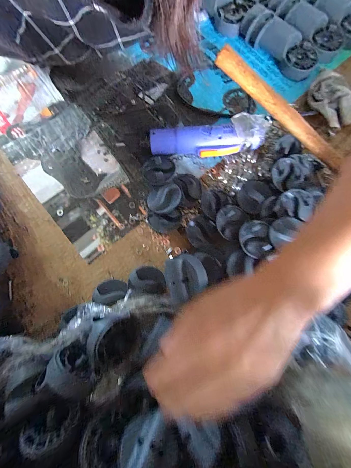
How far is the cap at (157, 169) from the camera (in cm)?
34.8
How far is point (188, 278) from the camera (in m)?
0.27
